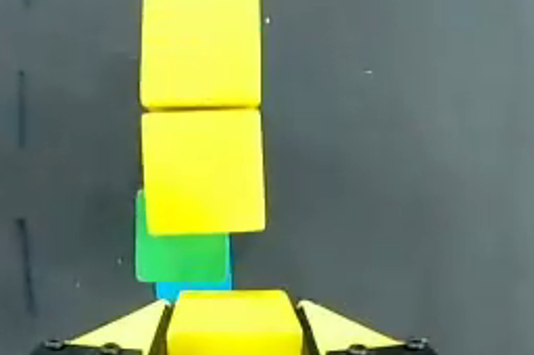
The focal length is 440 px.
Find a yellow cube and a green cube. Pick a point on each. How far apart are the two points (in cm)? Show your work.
Yellow cube: pixel (201, 32), depth ≈ 11.0 cm
Green cube: pixel (163, 257), depth ≈ 13.6 cm
Gap across the image ≈ 6.7 cm
Depth gap = 13.6 - 11.0 = 2.6 cm
Straight-line distance = sqrt(gap across the image^2 + depth gap^2) = sqrt(6.7^2 + 2.6^2) = 7.2 cm
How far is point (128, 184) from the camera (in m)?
0.195
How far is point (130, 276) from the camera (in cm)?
19.4
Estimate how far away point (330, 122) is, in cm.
20.1
